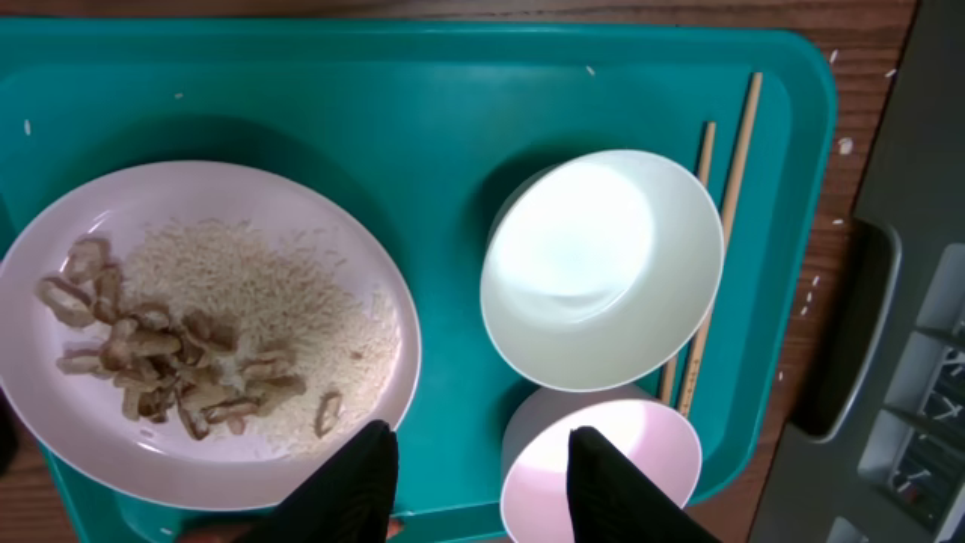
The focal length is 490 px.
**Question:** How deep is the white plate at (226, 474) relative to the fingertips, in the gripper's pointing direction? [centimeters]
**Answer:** ~12 centimeters

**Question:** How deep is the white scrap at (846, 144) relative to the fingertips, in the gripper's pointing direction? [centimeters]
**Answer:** ~21 centimeters

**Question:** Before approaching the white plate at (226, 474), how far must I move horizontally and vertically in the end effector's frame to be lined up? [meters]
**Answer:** left by 0.14 meters and down by 0.15 meters

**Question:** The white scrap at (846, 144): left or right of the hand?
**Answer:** right

